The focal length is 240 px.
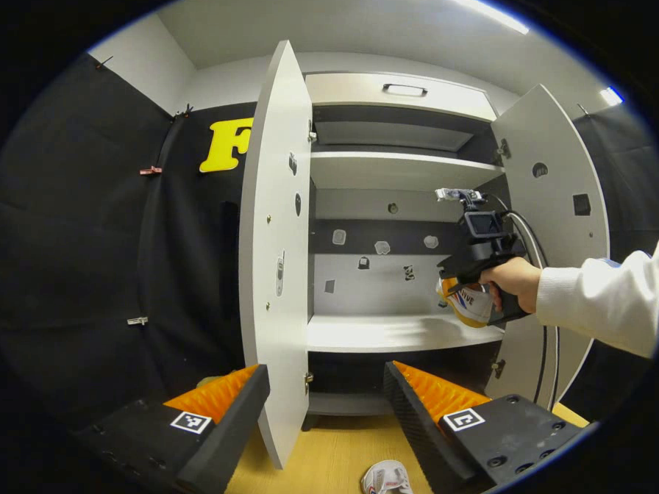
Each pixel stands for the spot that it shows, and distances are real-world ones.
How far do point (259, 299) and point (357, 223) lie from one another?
1.860ft

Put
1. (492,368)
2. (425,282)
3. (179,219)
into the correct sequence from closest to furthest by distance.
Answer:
1. (492,368)
2. (425,282)
3. (179,219)

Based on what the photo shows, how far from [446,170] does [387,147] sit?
281mm

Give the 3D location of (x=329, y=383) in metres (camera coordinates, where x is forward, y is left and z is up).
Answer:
(0.531, -0.001, -0.412)

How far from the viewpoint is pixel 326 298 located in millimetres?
730

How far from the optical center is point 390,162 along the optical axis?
50.9 cm

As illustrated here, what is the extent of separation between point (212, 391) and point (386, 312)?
68.7cm

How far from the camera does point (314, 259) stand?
735 millimetres

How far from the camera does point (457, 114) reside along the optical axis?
1.529 ft

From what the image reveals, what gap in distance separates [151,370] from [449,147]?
1.579 metres

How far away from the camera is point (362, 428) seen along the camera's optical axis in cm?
45.2

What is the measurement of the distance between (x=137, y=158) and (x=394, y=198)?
3.553 feet

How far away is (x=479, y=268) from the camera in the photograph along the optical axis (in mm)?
296

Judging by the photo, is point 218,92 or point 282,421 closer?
point 282,421

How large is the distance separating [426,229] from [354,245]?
0.247 metres

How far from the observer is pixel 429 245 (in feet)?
2.362

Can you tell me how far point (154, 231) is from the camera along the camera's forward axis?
815mm

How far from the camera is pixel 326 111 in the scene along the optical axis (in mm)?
524

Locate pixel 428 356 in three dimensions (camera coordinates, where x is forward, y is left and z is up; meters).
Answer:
(0.661, -0.335, -0.411)

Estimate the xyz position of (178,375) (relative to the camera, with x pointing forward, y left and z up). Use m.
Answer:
(0.765, 0.698, -0.666)

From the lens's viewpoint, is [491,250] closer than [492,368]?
Yes

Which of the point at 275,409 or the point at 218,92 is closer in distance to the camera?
the point at 275,409

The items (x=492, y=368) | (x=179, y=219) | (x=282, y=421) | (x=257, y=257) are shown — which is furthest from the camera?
(x=179, y=219)
